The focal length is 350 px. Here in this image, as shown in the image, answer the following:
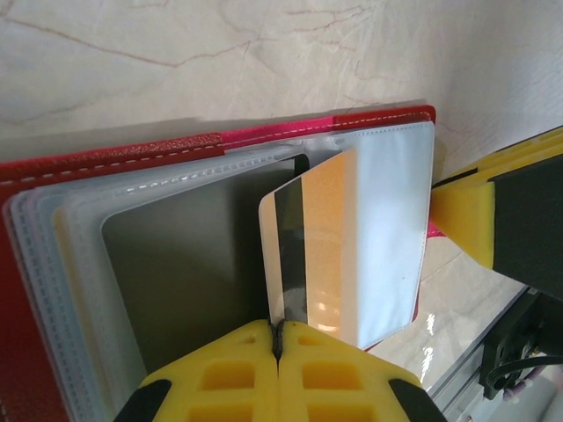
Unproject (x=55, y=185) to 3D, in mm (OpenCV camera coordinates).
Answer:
(-43, -5, 66)

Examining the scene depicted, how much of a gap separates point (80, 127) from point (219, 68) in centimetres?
3.5

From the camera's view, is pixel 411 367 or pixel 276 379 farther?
pixel 411 367

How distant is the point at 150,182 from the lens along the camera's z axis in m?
0.07

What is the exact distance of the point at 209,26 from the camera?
0.262 ft

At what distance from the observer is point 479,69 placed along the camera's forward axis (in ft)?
0.54

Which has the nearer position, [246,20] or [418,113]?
[246,20]

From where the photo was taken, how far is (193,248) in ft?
0.28

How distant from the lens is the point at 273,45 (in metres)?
0.09

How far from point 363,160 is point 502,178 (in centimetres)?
5.0

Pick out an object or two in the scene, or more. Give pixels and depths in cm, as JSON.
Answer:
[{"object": "orange card", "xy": [330, 246], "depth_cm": 10.9}]

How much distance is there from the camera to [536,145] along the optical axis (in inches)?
5.57

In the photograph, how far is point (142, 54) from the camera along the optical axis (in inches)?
2.86

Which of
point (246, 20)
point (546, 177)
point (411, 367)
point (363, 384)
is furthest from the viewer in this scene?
point (411, 367)

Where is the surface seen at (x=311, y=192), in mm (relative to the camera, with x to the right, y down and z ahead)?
(10, -5, 98)

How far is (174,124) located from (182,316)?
0.156ft

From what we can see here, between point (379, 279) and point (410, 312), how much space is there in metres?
0.04

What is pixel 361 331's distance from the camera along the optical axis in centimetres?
14.1
